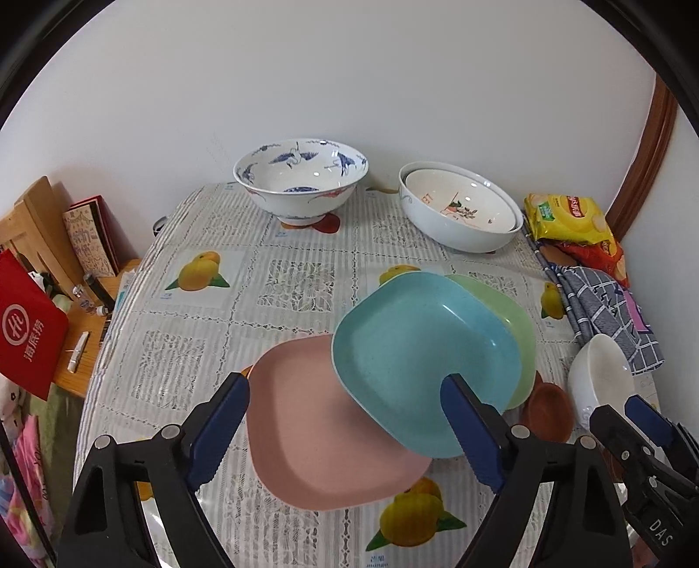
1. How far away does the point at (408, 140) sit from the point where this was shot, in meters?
0.380
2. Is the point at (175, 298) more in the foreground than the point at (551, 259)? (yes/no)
yes
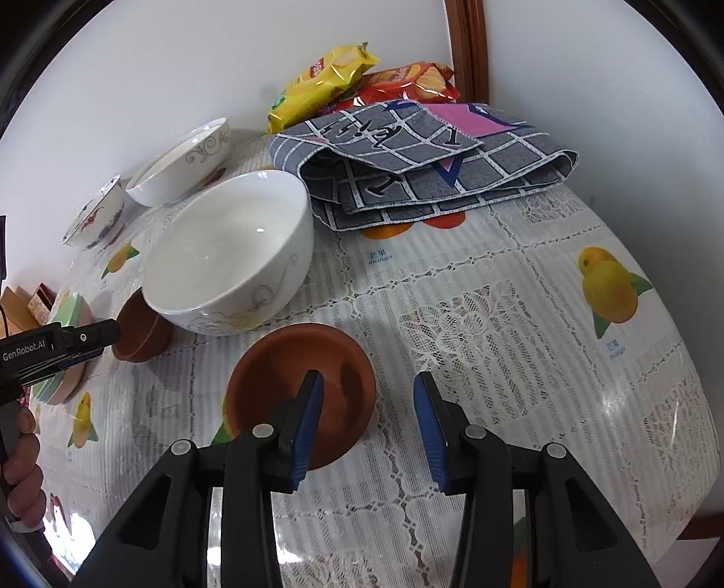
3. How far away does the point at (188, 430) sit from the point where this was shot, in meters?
0.140
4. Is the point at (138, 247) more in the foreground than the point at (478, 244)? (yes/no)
no
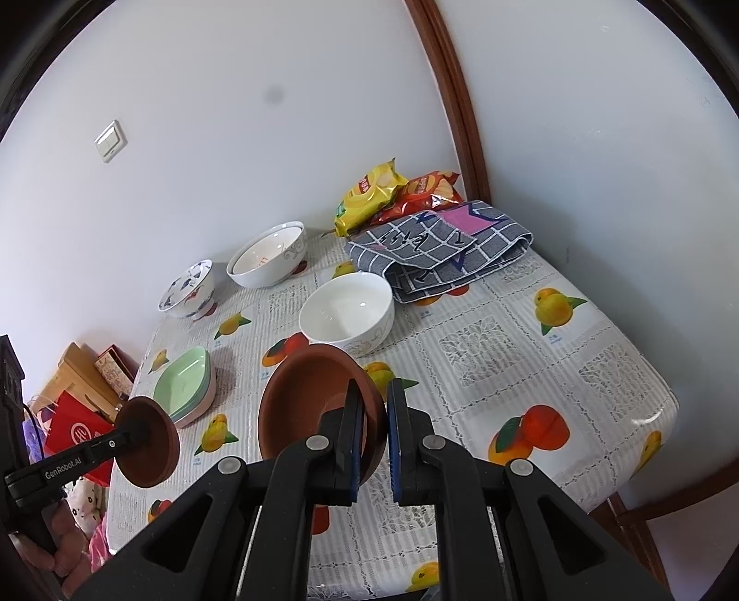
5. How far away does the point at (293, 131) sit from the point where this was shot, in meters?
0.529
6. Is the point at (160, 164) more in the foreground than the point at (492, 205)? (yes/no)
yes
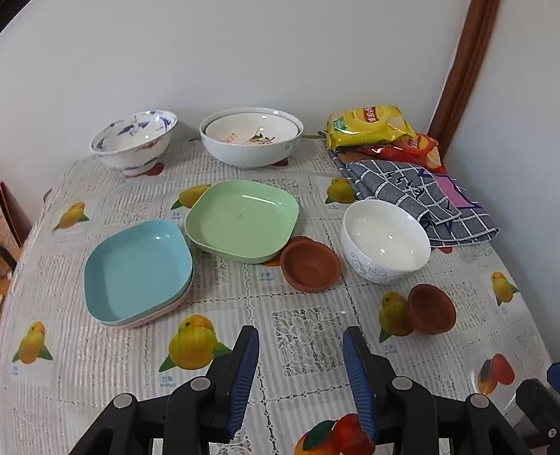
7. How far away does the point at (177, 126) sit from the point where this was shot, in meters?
0.552
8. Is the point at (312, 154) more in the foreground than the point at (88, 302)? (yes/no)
no
